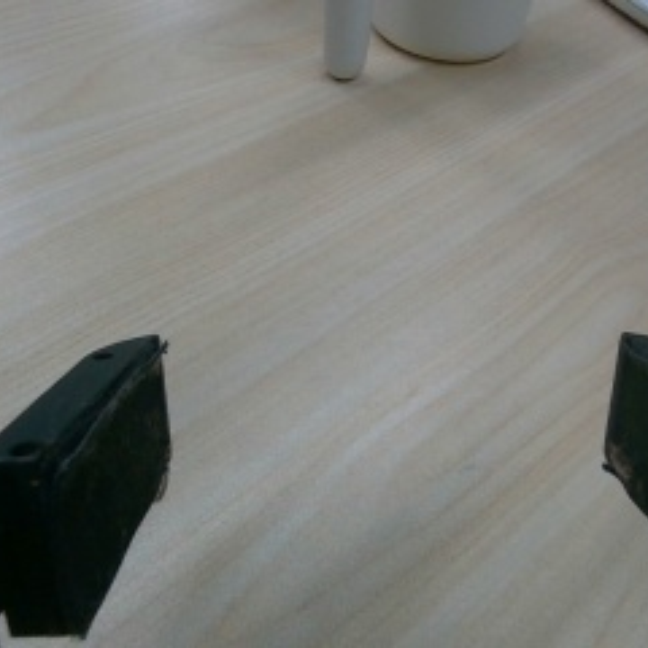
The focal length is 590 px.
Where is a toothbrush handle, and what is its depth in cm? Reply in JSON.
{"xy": [349, 68], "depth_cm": 23.4}
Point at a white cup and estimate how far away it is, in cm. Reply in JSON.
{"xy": [449, 31], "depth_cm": 24.0}
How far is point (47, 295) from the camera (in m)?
0.161
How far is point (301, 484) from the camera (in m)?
0.134
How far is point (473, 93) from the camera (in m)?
0.241
